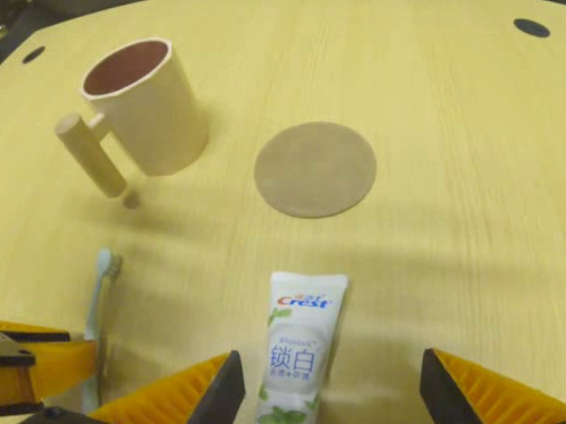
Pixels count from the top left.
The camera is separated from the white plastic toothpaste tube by 15 cm.
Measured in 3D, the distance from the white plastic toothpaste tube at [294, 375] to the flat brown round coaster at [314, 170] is 15 cm.
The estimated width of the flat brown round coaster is 9 cm.
